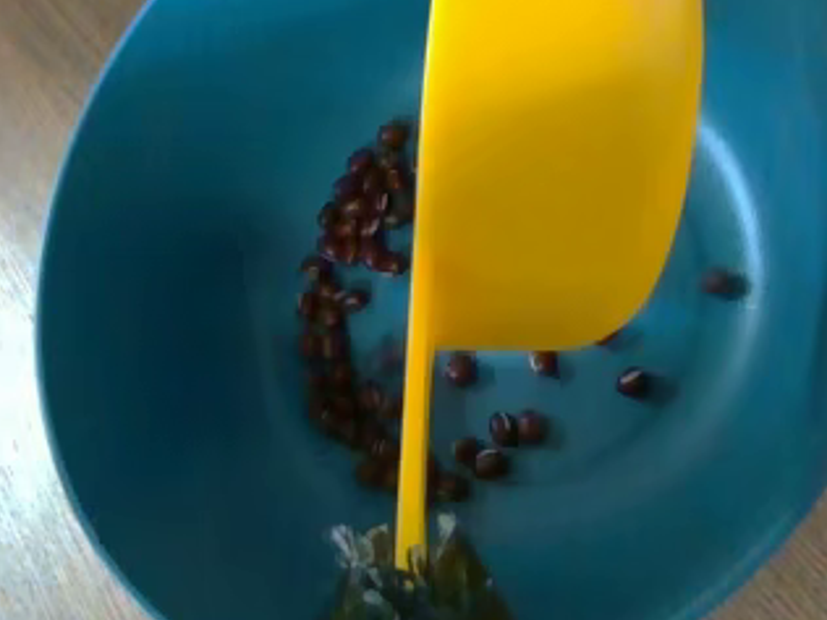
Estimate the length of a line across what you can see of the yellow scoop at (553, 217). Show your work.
Actual span ≈ 3.2 cm
Edge pixels: (418, 205), (673, 228)
Span in pixels = √((673 − 418)² + (228 − 205)²) = 256 px
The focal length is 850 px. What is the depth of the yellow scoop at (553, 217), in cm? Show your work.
Depth = focal length × actual span ÷ span in pixels = 850 × 3.2 ÷ 256 = 10.6 cm
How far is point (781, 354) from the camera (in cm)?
16.6
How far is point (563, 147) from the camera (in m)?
0.10
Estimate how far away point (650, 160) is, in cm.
10.1
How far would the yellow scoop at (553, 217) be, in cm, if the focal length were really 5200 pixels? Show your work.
Depth = focal length × actual span ÷ span in pixels = 5200 × 3.2 ÷ 256 = 65.0 cm
